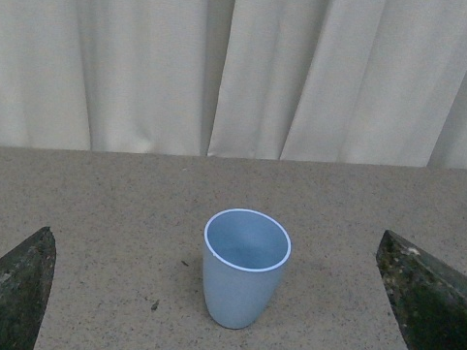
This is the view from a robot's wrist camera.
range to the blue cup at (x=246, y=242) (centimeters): 40
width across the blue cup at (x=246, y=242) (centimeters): 7
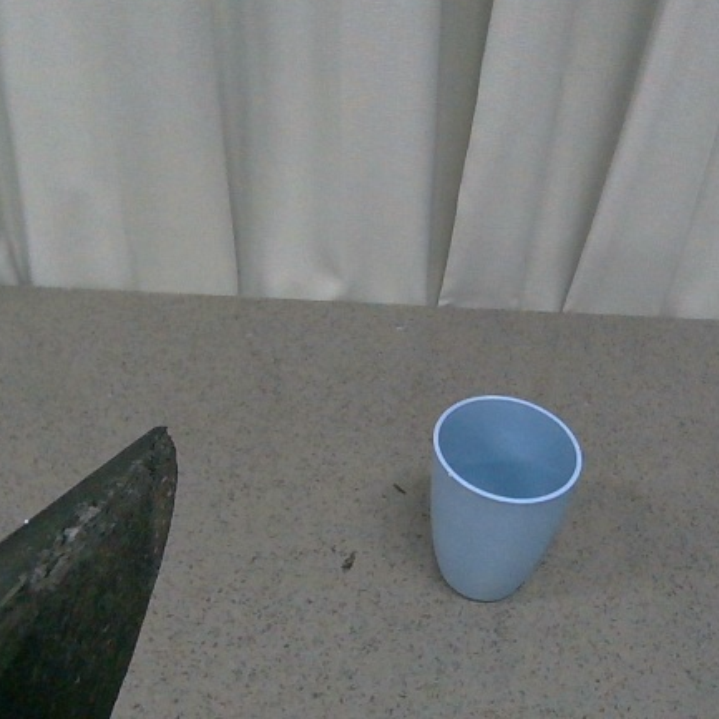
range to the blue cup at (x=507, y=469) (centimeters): 40
